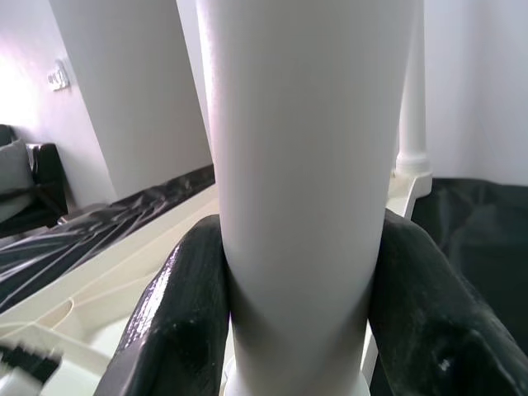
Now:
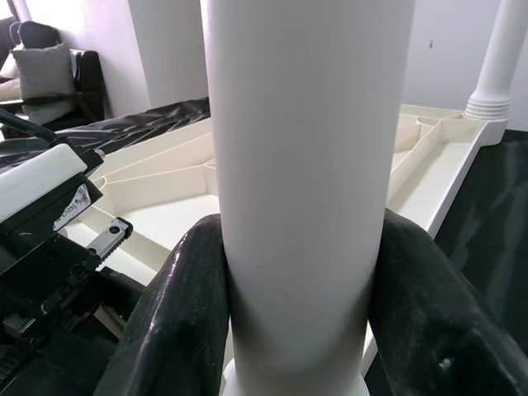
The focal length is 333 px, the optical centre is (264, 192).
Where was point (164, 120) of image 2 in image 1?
[129, 212]
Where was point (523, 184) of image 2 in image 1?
[454, 233]
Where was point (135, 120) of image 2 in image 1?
[101, 216]
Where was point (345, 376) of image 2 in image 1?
on the gripper
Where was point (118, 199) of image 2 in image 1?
[91, 317]
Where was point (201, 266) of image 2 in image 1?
on the gripper
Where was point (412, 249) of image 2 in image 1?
on the gripper
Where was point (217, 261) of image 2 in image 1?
on the gripper
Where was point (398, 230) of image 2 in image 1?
on the gripper
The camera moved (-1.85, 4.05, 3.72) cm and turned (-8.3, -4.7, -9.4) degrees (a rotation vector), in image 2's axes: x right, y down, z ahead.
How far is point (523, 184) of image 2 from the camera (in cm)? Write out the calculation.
In image 1: (454, 233)
Lens distortion: small
Without the rotation = (454, 233) rotated by (8.3, 4.7, 9.4) degrees = (483, 219)
Disparity in x = 483 - 523 = -40 px
Pixels from centre = 483 - 264 = 219 px
Depth = (focal length × move right - pixels from centre × move ahead) / disparity = (333 × (-1.85) - 219 × 3.72) / (-40) = (-616.05 - 814.68) / (-40) = -1430.73 / (-40) = 35.8 cm
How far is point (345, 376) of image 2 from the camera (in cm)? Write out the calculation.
In image 1: it moves with the camera, so can't triangulate
Depth by eye ≈ 7.6 cm
